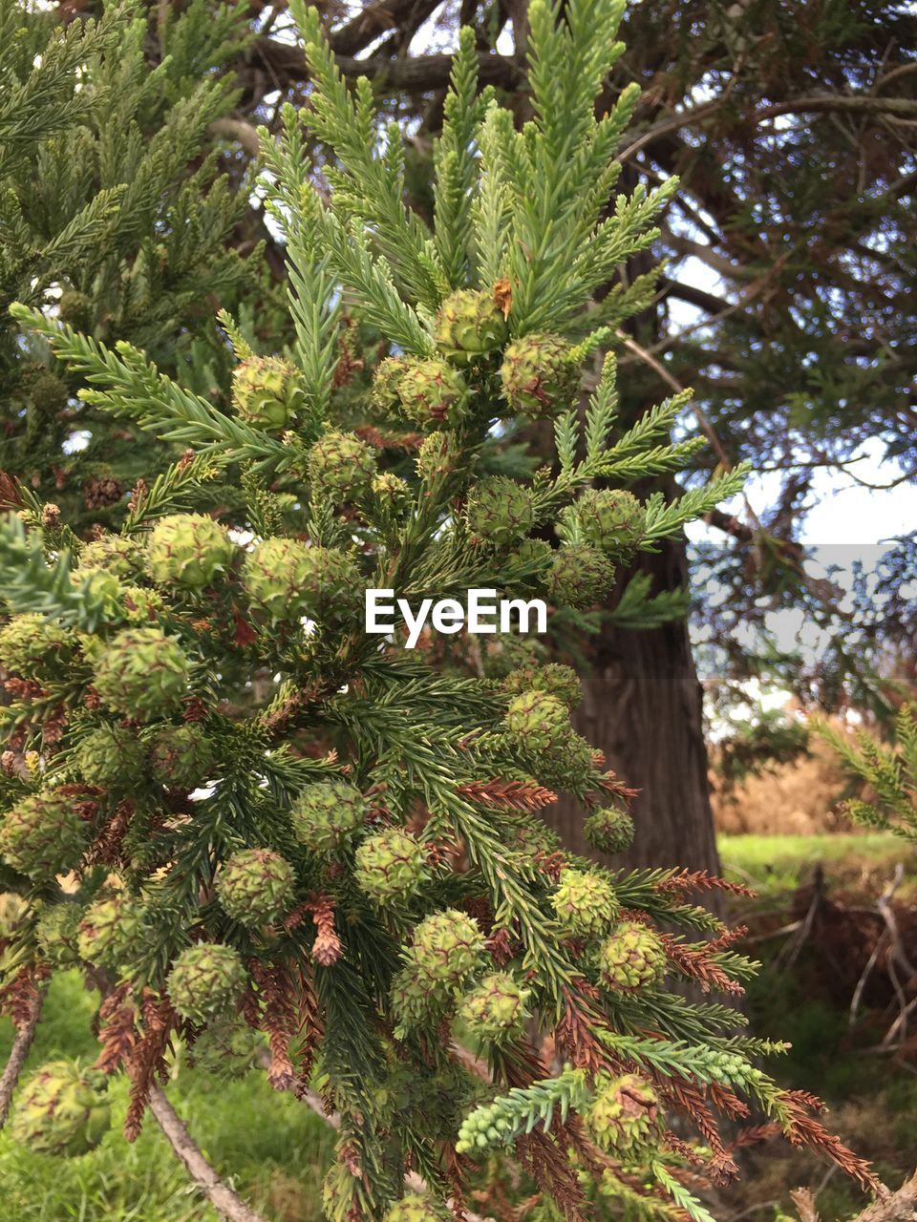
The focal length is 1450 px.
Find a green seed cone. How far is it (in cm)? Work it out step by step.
Position in the image: (302, 581)
Edges: (243, 567), (362, 597)
Size in the image = sqrt((362 - 243)**2 + (597 - 567)**2) = 123 px
Actual size ~ 2.6 cm
Distance from the camera = focal length * actual size / size in the image = 1450 * 2.6 / 123 = 30.7 cm
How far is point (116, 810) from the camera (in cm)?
32.7
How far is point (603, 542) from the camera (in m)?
0.325
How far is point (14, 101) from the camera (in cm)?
39.1
